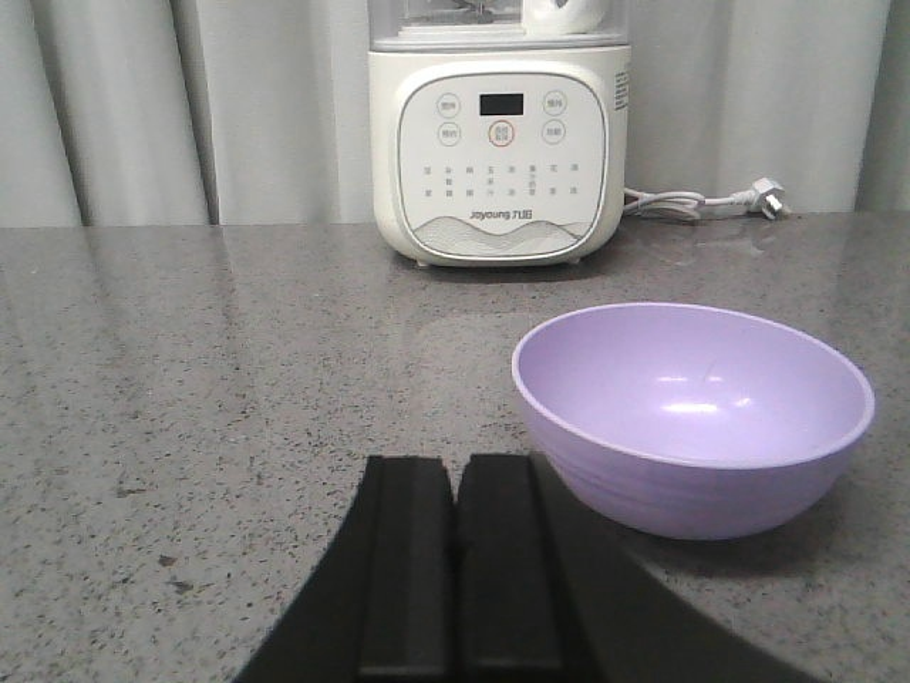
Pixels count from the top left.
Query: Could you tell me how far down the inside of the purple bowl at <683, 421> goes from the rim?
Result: About 5.2 centimeters
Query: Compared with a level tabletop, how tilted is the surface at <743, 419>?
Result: About 46°
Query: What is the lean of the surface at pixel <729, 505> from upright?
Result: About 20°
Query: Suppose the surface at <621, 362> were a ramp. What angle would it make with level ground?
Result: About 65°
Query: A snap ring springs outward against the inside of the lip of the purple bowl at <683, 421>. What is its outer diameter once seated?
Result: About 13.0 centimeters
